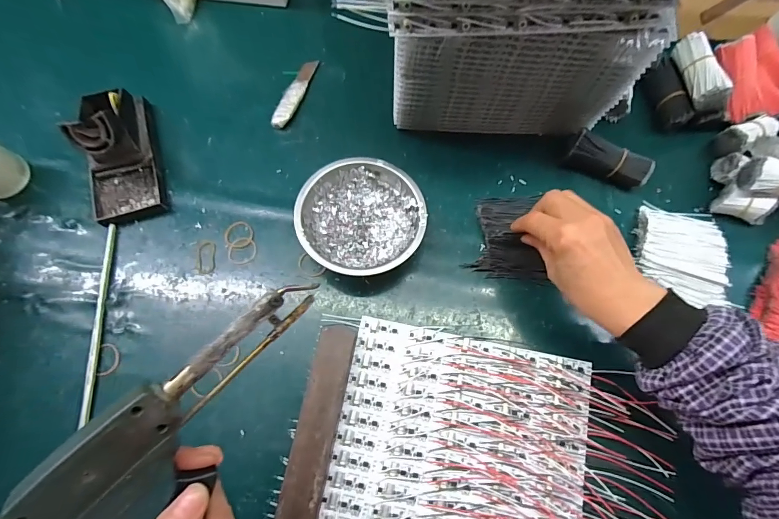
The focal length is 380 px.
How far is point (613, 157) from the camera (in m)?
0.405
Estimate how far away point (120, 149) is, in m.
0.362
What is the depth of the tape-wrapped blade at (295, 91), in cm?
45.1
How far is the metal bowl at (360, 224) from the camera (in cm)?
39.4
